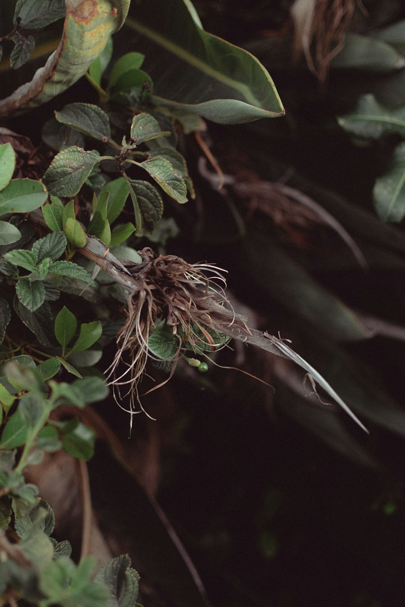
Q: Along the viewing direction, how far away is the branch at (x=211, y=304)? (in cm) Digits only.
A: 42.7
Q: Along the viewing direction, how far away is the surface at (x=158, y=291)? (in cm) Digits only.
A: 43.1
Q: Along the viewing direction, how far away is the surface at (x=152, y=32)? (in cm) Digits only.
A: 59.0
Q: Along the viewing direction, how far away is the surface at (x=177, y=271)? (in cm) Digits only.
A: 42.0
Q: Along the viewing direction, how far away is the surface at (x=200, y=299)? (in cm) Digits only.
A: 42.9
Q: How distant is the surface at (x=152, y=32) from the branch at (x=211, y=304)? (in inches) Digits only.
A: 14.5
